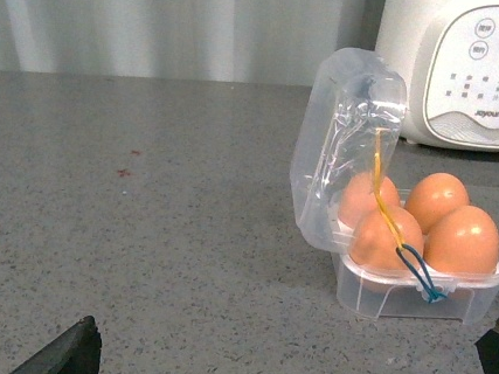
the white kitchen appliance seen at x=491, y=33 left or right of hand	Right
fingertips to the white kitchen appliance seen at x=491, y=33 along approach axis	37.8cm
